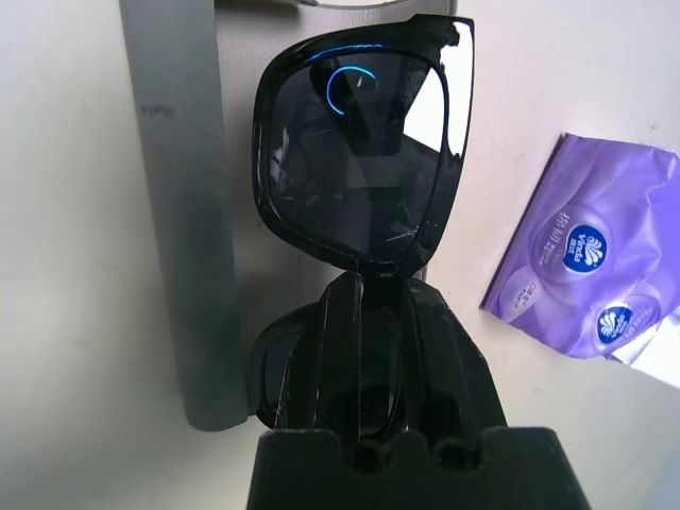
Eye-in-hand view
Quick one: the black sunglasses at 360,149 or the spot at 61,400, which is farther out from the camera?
spot at 61,400
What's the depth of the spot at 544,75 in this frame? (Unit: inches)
8.8
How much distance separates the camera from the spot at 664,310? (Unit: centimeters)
22.4
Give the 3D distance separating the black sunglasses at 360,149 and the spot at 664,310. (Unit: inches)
8.4
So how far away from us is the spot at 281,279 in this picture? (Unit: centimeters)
18.1
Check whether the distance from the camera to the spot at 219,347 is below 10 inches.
yes
